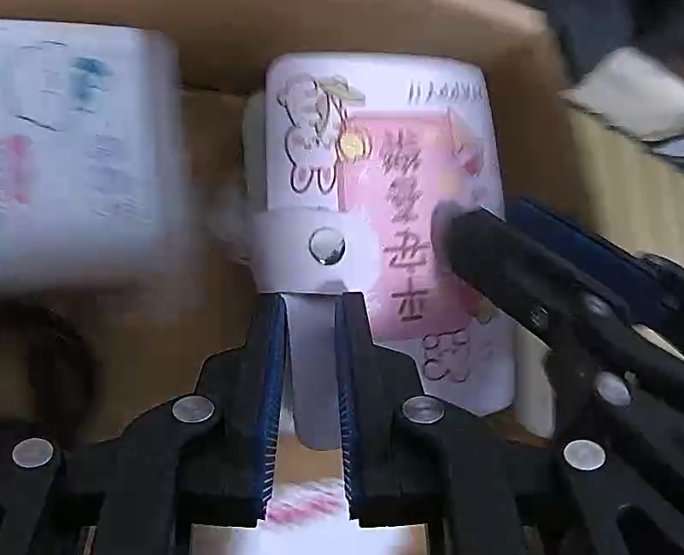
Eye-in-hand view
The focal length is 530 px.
Range to the snap-button strap at pixel (295, 251)? Tell me briefly. I'd say 12.5 centimeters.
In three-dimensional space, how far apart are the spot at pixel (215, 102) and the snap-button strap at pixel (295, 251)? Tell me briefly. Approximately 6.6 centimeters.
Pick the farther one: the spot at pixel (601, 314) or the spot at pixel (325, 539). Tell me briefly. The spot at pixel (325, 539), by depth.
If I drew a straight line from the spot at pixel (258, 224) to the spot at pixel (282, 367), how long would it be? Tell me briefly. 4.0 centimeters
Estimate the depth separation of the spot at pixel (215, 102) relative to the spot at pixel (429, 225). Tell me briefly. 2.1 centimeters, approximately.
Depth estimate for the spot at pixel (300, 271), please. Tell me briefly. About 12.5 centimeters.
At what distance from the camera does the spot at pixel (282, 367) appear? Tell me briefly. 10.3 centimeters.
Find the depth of the spot at pixel (258, 224). Tell me briefly. Approximately 12.8 centimeters.
